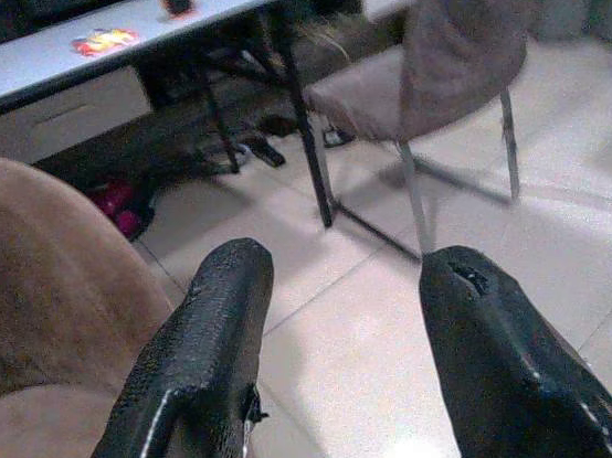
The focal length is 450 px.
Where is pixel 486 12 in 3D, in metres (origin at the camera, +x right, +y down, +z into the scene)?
(0.338, -0.405, 0.830)

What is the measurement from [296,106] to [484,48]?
19.34 inches

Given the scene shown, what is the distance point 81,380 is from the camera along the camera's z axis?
0.577 meters

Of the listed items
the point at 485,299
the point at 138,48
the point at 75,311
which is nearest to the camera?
the point at 485,299

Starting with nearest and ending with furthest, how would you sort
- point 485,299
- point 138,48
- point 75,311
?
point 485,299 < point 75,311 < point 138,48

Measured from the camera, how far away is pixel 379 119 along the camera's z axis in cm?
100.0

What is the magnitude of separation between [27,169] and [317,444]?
2.356 feet

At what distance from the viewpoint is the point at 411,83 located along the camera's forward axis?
2.902 ft

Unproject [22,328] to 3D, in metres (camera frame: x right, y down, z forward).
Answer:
(-0.353, 0.124, 0.556)

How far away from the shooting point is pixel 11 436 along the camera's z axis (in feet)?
2.016

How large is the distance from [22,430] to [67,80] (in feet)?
1.865

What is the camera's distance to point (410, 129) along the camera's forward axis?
0.951m

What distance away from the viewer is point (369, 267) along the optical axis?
1239 mm

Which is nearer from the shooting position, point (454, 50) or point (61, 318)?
point (61, 318)

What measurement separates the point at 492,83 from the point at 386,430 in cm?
77.5

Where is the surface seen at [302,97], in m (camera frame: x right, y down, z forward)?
(-0.010, -0.349, 1.190)

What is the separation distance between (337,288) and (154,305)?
712mm

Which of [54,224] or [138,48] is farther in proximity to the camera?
[138,48]

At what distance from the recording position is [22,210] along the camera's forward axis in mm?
554

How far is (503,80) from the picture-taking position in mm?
1004

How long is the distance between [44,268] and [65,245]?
3.5cm

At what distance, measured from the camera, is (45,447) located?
0.595m

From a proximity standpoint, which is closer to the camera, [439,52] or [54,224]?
[54,224]
